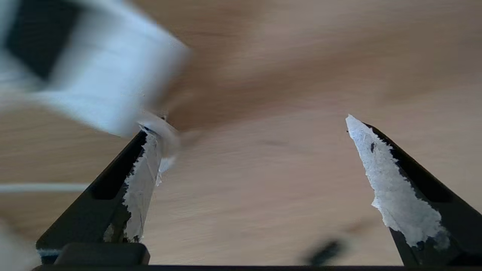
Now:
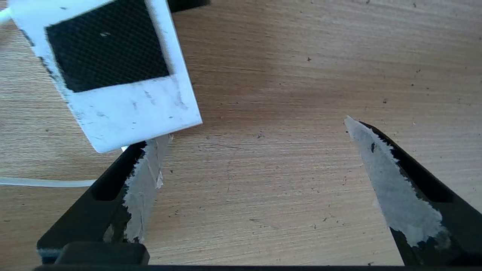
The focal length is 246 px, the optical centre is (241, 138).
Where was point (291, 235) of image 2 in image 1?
[319, 162]
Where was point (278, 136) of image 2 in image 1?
[262, 21]
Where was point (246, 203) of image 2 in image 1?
[247, 122]
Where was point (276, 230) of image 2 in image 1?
[298, 157]
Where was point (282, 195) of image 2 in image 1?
[291, 106]
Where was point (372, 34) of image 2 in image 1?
out of view
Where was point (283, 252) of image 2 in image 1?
[315, 188]
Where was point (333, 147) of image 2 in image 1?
[344, 27]
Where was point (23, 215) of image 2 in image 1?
[10, 160]
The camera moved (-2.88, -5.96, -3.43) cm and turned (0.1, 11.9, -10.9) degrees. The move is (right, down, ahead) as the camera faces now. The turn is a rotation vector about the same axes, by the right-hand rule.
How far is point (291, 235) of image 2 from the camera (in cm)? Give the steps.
In image 1: (319, 162)
Lens distortion: small
Without the rotation = (319, 162) rotated by (-0.1, -11.9, 10.9) degrees = (260, 170)
Parallax in y = 170 - 235 = -65 px
Pixels from centre = 170 - 138 = 32 px
Depth = (focal length × move down - pixels from centre × move ahead) / parallax = (246 × (-5.96) - 32 × (-3.43)) / (-65) = (-1466.16 - (-109.76)) / (-65) = -1356.4 / (-65) = 20.9 cm
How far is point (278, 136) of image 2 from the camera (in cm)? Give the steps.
In image 1: (262, 21)
Lens distortion: small
Without the rotation = (262, 21) rotated by (-0.1, -11.9, 10.9) degrees = (233, 23)
Parallax in y = 23 - 136 = -113 px
Pixels from centre = 23 - 138 = -115 px
Depth = (focal length × move down - pixels from centre × move ahead) / parallax = (246 × (-5.96) - (-115) × (-3.43)) / (-113) = (-1466.16 - 394.45) / (-113) = -1860.61 / (-113) = 16.5 cm
